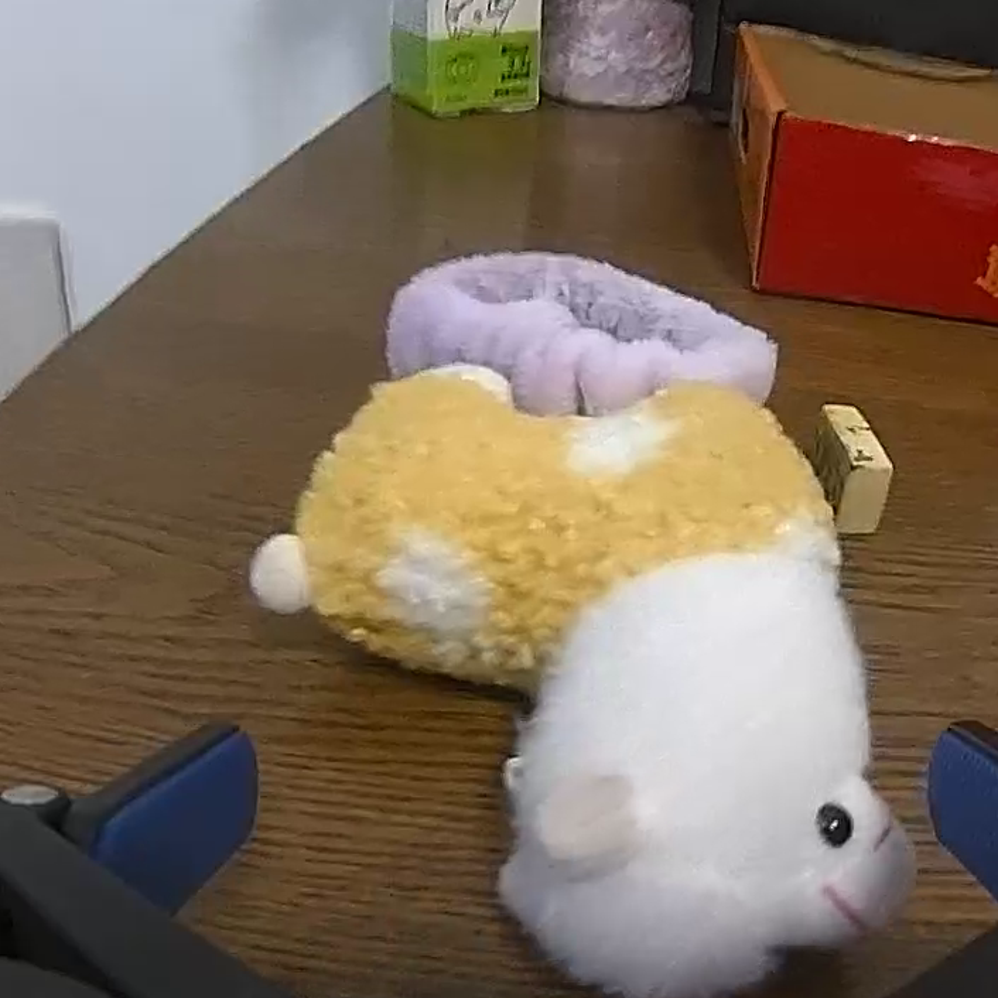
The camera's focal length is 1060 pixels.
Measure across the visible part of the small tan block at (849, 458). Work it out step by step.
Physical size: about 3.7 cm
Opposite edges: (830, 404), (876, 530)
Size in pixels = sqrt((876 - 830)^2 + (530 - 404)^2) = 134 px
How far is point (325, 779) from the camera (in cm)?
19.2
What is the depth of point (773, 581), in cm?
17.4
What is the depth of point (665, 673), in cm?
15.8
